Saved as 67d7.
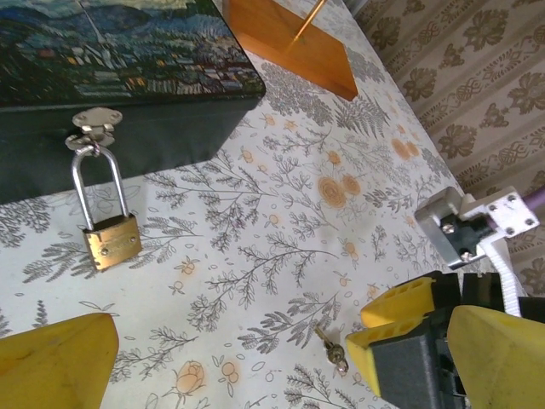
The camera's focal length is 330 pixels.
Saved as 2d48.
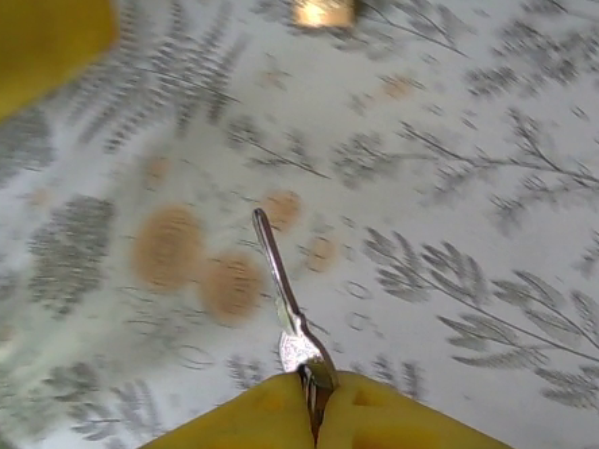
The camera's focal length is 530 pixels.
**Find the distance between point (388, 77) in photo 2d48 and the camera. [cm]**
21.6

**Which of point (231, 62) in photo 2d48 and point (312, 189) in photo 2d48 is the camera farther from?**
point (231, 62) in photo 2d48

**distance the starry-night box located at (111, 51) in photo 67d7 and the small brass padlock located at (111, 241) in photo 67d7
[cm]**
10.5

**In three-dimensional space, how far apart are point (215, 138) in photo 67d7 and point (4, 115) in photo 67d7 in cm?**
14.0

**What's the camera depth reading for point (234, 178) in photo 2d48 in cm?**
23.4

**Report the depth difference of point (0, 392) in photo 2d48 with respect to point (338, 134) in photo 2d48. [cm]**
3.7

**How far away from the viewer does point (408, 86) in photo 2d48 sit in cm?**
21.1

